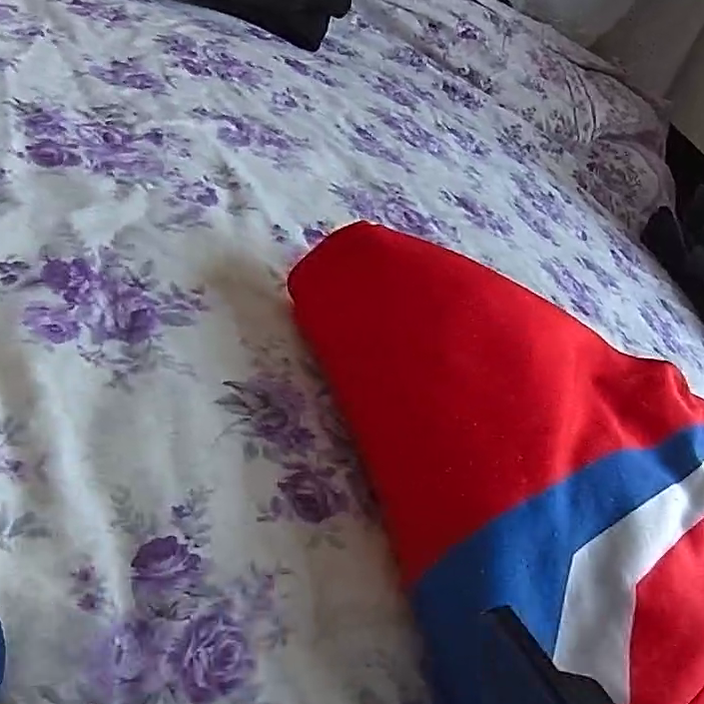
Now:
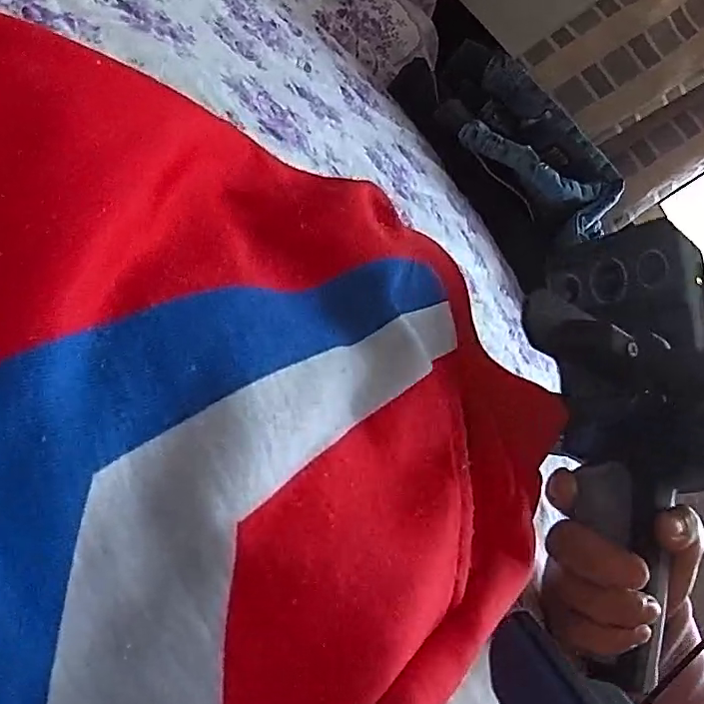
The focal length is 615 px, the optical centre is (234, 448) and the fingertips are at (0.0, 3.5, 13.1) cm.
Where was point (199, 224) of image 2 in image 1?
[592, 405]
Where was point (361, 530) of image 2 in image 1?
[689, 596]
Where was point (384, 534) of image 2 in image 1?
[700, 600]
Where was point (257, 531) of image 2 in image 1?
[643, 590]
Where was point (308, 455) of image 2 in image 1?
[663, 550]
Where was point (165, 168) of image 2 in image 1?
[573, 370]
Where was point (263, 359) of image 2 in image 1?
[640, 494]
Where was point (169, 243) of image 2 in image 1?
[586, 421]
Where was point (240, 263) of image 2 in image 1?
[617, 431]
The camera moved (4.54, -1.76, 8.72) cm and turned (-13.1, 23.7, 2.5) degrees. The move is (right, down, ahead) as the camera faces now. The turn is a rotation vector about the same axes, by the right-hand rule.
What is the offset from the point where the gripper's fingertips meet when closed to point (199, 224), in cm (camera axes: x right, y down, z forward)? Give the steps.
In image 1: (592, 405)
Lens distortion: too large to triangulate
Depth ≈ 12.7 cm
Right of the camera ≈ -0.8 cm
Down from the camera ≈ -4.9 cm
Offset = (right, down, depth) - fingertips = (-0.8, -4.9, 12.7) - (0.0, 3.5, 13.1) = (-0.8, -8.4, -0.4) cm
Would the fingertips close on that exact spot? no
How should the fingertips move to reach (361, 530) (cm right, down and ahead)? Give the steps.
In image 1: (689, 596)
Lens distortion: too large to triangulate
Depth ≈ 12.0 cm
Right of the camera = (x - centre x) × depth / focal length = (361 - 234) × 12.0 / 615 = 2.5 cm
Down from the camera = (y - centre y) × depth / focal length = (530 - 448) × 12.0 / 615 = 1.6 cm
Offset = (right, down, depth) - fingertips = (2.5, 1.6, 12.0) - (0.0, 3.5, 13.1) = (2.5, -1.9, -1.1) cm
Would the fingertips close on that exact spot? no
